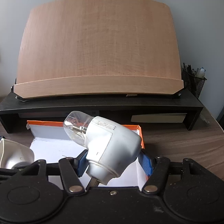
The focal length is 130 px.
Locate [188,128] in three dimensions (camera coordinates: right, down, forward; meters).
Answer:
(0.190, 0.037, 0.277)

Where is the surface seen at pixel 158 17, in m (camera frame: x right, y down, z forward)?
(0.112, -0.236, 0.241)

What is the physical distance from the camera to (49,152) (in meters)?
0.220

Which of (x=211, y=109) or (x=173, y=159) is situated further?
(x=211, y=109)

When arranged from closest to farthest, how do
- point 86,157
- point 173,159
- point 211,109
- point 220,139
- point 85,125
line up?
point 86,157
point 85,125
point 173,159
point 220,139
point 211,109

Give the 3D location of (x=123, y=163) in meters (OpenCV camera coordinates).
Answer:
(0.010, 0.045, 0.105)

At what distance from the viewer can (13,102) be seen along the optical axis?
0.756 feet

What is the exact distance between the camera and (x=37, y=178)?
0.055 m

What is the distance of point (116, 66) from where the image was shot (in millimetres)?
246

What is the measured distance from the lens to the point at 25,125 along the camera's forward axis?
27.6 centimetres

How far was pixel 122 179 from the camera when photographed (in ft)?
0.609

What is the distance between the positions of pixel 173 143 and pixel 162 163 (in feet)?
0.655

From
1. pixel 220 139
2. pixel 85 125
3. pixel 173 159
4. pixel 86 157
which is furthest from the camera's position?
pixel 220 139

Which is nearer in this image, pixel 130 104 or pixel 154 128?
pixel 130 104

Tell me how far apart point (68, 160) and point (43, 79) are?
0.697 ft

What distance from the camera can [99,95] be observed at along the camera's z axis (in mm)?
243

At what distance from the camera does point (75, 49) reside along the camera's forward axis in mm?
238

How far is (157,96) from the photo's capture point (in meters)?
0.248

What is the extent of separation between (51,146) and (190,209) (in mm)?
252

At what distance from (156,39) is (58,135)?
0.295 m

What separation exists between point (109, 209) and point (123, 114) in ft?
0.852

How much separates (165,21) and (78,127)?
317 mm
